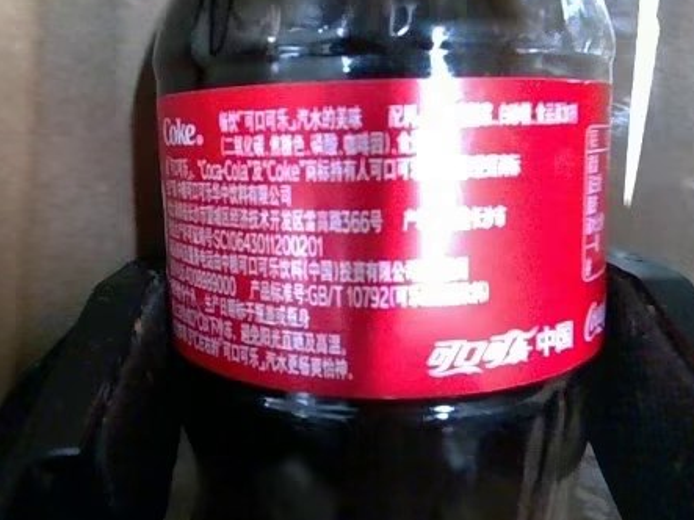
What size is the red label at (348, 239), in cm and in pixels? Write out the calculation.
Physical size ≈ 5.2 cm
Edge pixels: (168, 244), (605, 234)
Size in the image = sqrt((605 - 168)^2 + (244 - 234)^2) = 437 px
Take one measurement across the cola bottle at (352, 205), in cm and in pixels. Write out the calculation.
Physical size ≈ 5.2 cm
Edge pixels: (166, 205), (603, 205)
Size in the image = 603 - 166 = 437 px
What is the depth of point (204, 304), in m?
0.070
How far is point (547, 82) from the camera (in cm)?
6.5
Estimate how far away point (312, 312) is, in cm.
6.3
